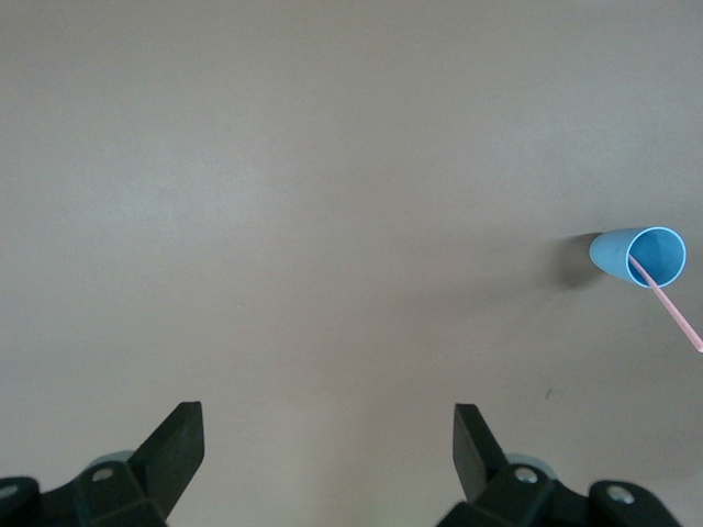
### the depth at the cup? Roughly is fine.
I'd estimate 0.60 m.

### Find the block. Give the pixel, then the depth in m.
No block in view, so I can't say.

